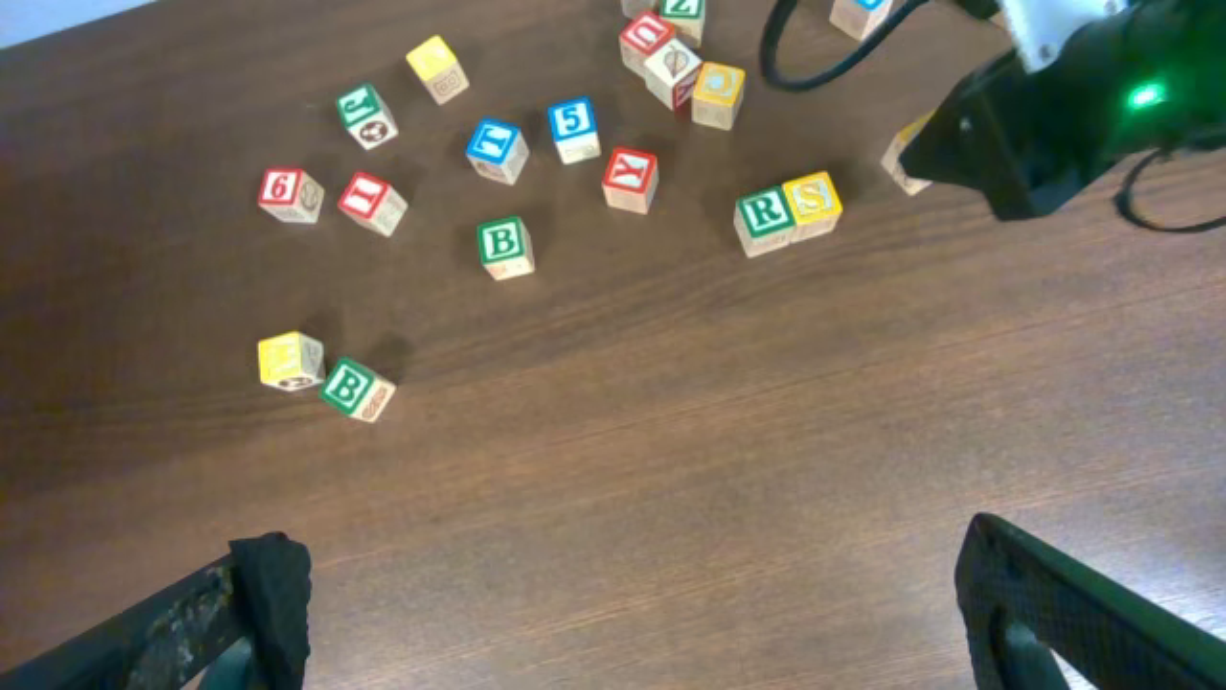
Prompt: Once the photo is flipped left to right, which side of the frame holds the yellow-faced cube seen at [292, 353], right or left?
A. right
B. left
Response: A

Prompt: If this photo were printed on thin paper and viewed through the back against a light, would the yellow-faced cube seen at [292, 353] appear to the left or right of the blue-faced cube seen at [495, 146]?
A. right
B. left
Response: A

Prompt: Reading the image line by line, starting at the top like a page of text, which of the yellow-faced cube seen at [292, 353] or the yellow cube seen at [431, 58] comes later?
A. the yellow-faced cube
B. the yellow cube
Response: A

